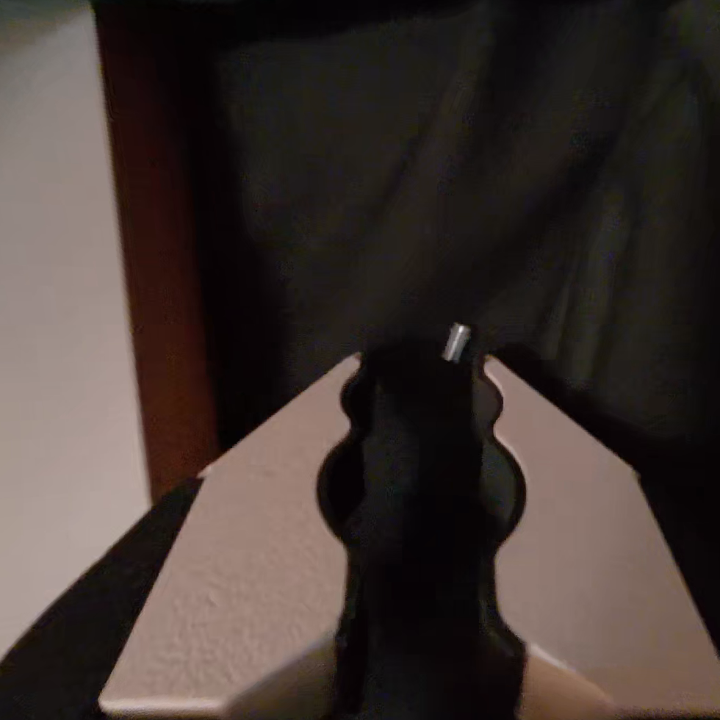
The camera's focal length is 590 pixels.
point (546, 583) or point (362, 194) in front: Point (546, 583).
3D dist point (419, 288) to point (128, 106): 0.073 m.
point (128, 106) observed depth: 0.140 m.
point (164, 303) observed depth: 0.142 m.
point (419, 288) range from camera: 0.140 m.
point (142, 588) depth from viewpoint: 0.077 m.
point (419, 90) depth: 0.140 m.
